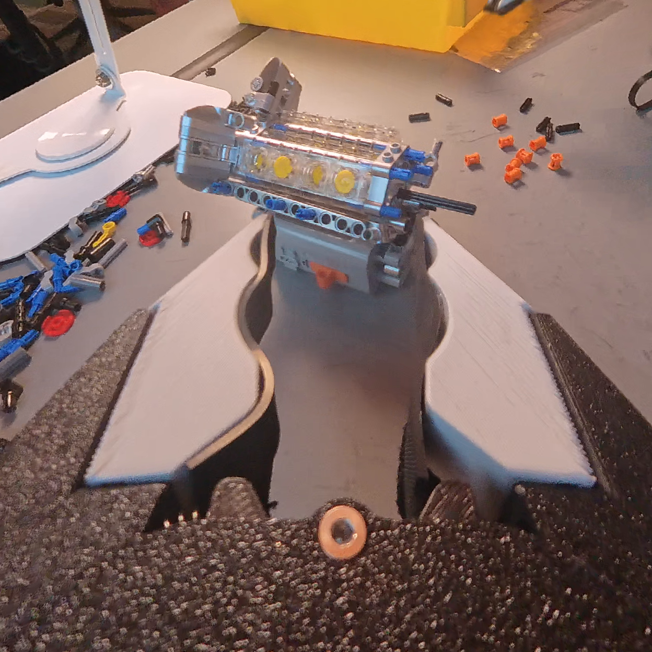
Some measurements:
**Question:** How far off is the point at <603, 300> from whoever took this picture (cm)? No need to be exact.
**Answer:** About 19 centimetres

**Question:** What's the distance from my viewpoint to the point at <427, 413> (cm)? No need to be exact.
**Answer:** About 7 centimetres

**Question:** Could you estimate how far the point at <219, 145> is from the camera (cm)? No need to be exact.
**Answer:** About 19 centimetres

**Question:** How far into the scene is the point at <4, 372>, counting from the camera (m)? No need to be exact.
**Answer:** About 0.23 metres

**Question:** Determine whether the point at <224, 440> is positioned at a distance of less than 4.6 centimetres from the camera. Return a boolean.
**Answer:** False

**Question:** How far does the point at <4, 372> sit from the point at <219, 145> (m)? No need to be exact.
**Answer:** About 0.16 metres

